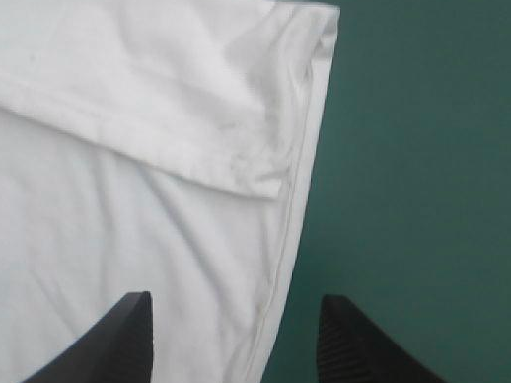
What is the up/down distance the TCP must travel in the tool frame to align with the white short-sleeved fabric T-shirt near (115, 136)?
Up: 4mm.
Quick one: is the white short-sleeved fabric T-shirt near (115, 136) leftward of the tool tip?
(A) No (B) Yes
B
Given the gripper's current pointing direction, how far ahead of the fingertips is the white short-sleeved fabric T-shirt near (115, 136)?
(A) 189mm (B) 98mm
A
